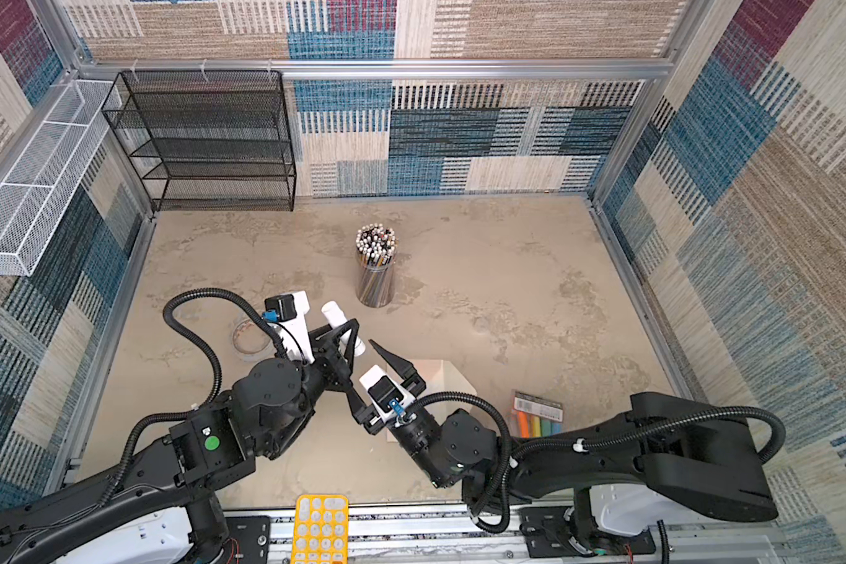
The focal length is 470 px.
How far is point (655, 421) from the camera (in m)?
0.500
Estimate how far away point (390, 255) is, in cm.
90.0
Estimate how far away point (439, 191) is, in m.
1.257
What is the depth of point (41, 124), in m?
0.815
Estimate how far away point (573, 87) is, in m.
1.025
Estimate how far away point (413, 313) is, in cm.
101.9
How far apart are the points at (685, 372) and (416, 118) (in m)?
0.778
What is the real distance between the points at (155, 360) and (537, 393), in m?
0.753
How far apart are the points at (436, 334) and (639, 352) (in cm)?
41.3
